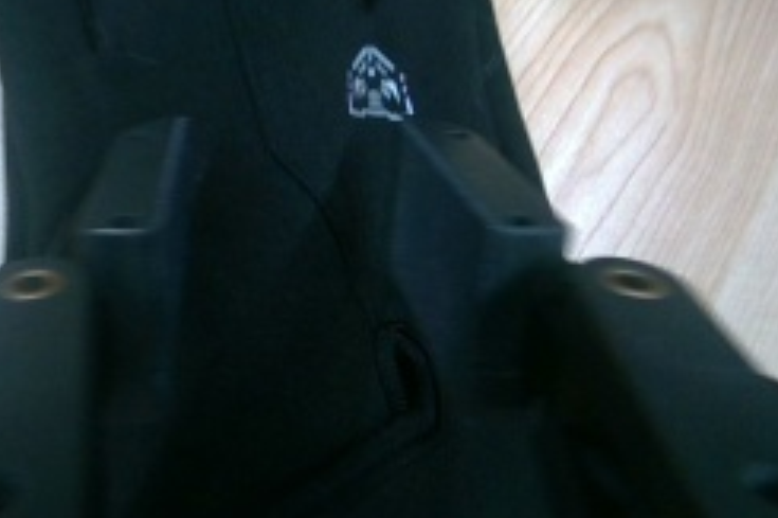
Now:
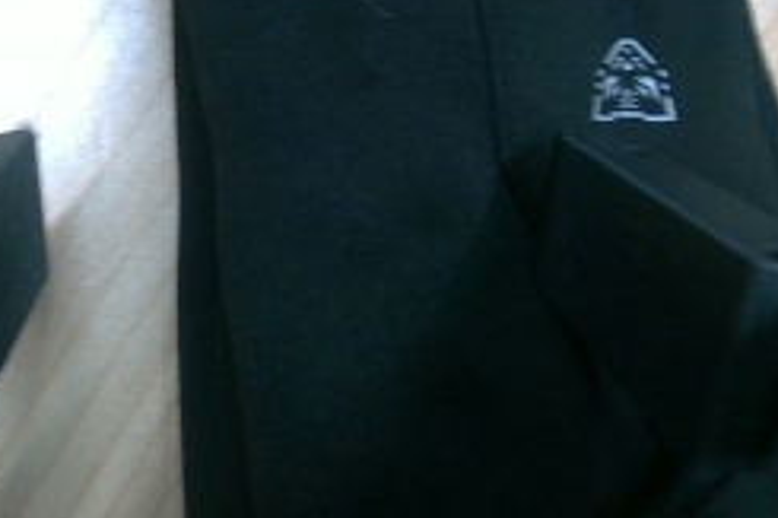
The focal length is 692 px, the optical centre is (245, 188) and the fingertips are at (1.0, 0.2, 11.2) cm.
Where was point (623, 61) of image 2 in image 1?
[367, 68]
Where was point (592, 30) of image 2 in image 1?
[337, 43]
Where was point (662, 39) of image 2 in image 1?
[399, 46]
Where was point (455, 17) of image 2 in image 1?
[214, 48]
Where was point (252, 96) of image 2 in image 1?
[60, 135]
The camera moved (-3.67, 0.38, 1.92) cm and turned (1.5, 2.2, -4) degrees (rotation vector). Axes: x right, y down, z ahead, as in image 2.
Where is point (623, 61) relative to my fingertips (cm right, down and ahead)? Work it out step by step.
In image 1: (367, 68)
Lens distortion: small
With the camera's turn undone = (367, 68) rotated by (-1.5, -2.2, 4) degrees = (347, 95)
Shift in x = 347 - 623 = -276 px
Pixels from centre = 347 - 245 = 102 px
Depth = (focal length * move right - pixels from centre * move ahead) / shift = (692 * (-3.67) - 102 * 1.92) / (-276) = (-2539.64 - 195.84) / (-276) = -2735.48 / (-276) = 9.9 cm
Right of the camera = (x - centre x) * depth / focal length = (623 - 245) * 9.9 / 692 = 5.4 cm
Down from the camera = (y - centre y) * depth / focal length = (61 - 188) * 9.9 / 692 = -1.8 cm
From the fingertips = (right, down, depth) - fingertips = (5.4, -1.8, 9.9) - (1.0, 0.2, 11.2) = (4.4, -2.0, -1.3) cm
Between the fingers? no
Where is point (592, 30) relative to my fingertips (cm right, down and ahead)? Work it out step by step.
In image 1: (337, 43)
Lens distortion: small
With the camera's turn undone = (337, 43) rotated by (-1.5, -2.2, 4) degrees = (319, 68)
Shift in x = 319 - 592 = -273 px
Pixels from centre = 319 - 245 = 74 px
Depth = (focal length * move right - pixels from centre * move ahead) / shift = (692 * (-3.67) - 74 * 1.92) / (-273) = (-2539.64 - 142.08) / (-273) = -2681.72 / (-273) = 9.8 cm
Right of the camera = (x - centre x) * depth / focal length = (592 - 245) * 9.8 / 692 = 4.9 cm
Down from the camera = (y - centre y) * depth / focal length = (30 - 188) * 9.8 / 692 = -2.2 cm
From the fingertips = (right, down, depth) - fingertips = (4.9, -2.2, 9.8) - (1.0, 0.2, 11.2) = (3.9, -2.4, -1.4) cm
Between the fingers? no
